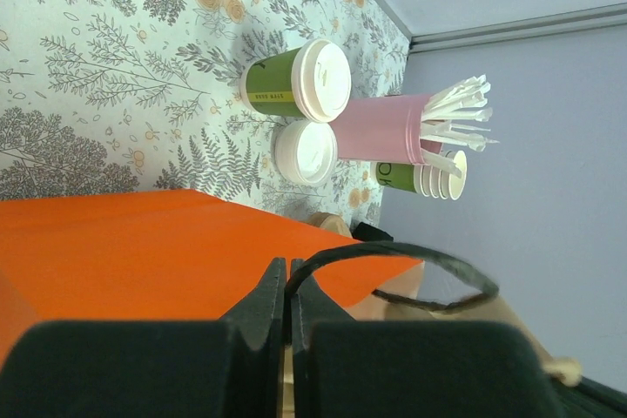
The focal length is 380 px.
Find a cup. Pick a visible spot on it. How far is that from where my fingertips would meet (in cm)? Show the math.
Where the fingertips would meet: pixel (290, 260), depth ≈ 14.9 cm
Cup: pixel (295, 83), depth ≈ 39.4 cm
Ahead = object depth - fingertip depth = 39.4 - 14.9 = 24.5 cm
Right of the fingertips ≈ 0.2 cm
Down from the fingertips ≈ -15.5 cm
Distance = √(ahead² + right² + down²) = √(24.5² + 0.2² + (-15.5)²) = 29.0 cm
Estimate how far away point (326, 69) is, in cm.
40.7
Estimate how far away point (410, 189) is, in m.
0.703
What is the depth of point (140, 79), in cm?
37.0
